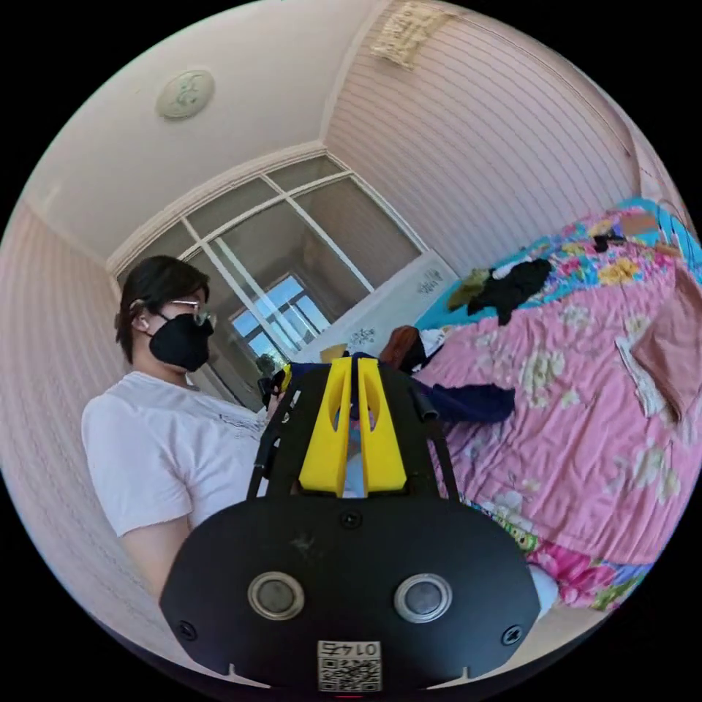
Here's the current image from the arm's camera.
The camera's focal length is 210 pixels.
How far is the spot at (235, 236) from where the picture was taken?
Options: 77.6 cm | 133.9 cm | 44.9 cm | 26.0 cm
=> 133.9 cm
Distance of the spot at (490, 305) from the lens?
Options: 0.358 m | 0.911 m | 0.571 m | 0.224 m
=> 0.911 m
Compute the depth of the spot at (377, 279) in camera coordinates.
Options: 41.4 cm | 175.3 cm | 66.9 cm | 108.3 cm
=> 175.3 cm
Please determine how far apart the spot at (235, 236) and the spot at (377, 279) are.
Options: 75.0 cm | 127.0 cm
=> 127.0 cm
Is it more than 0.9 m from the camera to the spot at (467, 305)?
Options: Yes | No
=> Yes
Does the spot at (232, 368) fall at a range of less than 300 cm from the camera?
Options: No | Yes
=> Yes
